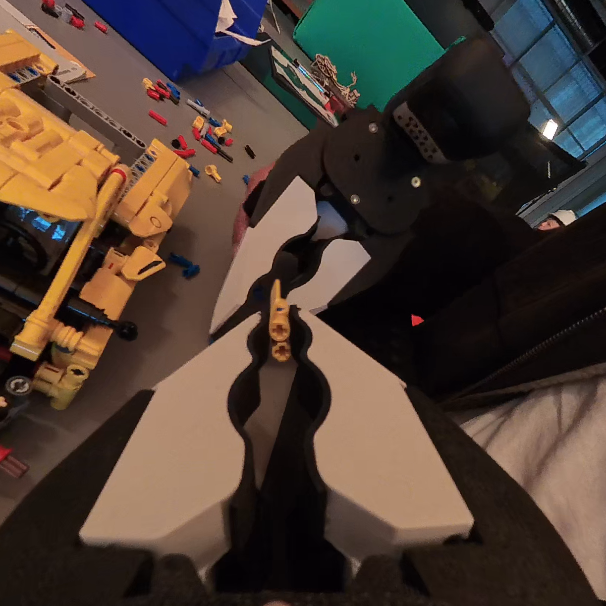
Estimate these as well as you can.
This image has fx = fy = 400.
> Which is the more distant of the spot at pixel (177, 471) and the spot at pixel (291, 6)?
spot at pixel (291, 6)
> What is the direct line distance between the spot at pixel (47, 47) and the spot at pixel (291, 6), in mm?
2647
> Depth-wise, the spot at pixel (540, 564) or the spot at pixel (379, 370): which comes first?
spot at pixel (540, 564)
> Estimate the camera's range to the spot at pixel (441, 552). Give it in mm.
59
